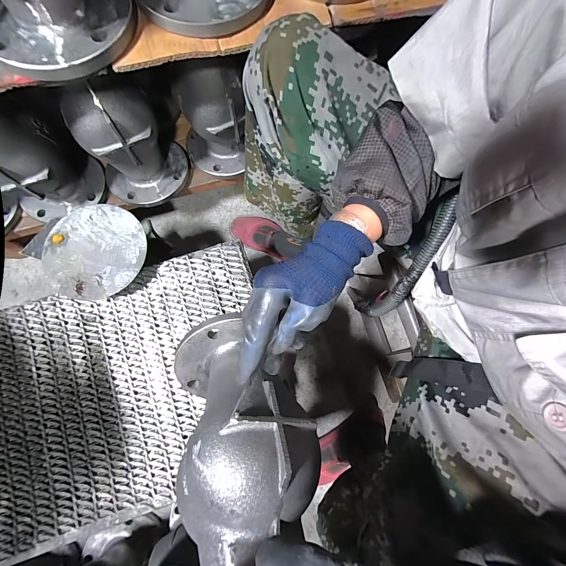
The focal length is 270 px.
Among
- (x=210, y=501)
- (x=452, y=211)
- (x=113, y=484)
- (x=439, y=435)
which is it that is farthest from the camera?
(x=113, y=484)

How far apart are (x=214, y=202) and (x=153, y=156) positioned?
25.1cm

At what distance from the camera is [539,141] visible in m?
0.153

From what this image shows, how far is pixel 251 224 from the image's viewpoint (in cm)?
67.2

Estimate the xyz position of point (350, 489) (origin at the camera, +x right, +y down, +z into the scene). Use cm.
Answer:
(10.4, 32.2, 41.3)

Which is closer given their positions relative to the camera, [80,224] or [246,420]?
[246,420]

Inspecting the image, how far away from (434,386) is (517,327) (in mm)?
151

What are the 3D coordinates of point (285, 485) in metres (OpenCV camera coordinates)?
(0.002, 0.167, 0.218)

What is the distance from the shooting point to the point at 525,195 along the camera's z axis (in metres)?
0.170

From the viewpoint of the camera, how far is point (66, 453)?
42.5 cm

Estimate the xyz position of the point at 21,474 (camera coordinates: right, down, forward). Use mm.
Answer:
(-408, 298, 413)

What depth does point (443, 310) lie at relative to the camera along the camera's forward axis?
31.4 centimetres

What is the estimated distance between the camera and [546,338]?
18.7 cm

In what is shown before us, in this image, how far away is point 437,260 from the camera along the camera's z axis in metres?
0.325

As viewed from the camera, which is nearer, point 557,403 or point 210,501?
point 557,403

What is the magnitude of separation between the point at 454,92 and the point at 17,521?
2.502 feet

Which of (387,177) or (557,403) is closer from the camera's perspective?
(557,403)

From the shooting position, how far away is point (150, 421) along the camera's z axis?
1.442 feet

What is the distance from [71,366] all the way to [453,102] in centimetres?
61.8

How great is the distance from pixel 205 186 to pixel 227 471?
55.2 cm

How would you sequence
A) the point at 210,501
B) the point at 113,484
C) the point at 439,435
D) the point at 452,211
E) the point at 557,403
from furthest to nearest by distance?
the point at 113,484
the point at 452,211
the point at 439,435
the point at 210,501
the point at 557,403

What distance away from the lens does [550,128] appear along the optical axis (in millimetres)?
147

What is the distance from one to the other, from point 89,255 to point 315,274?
408 mm
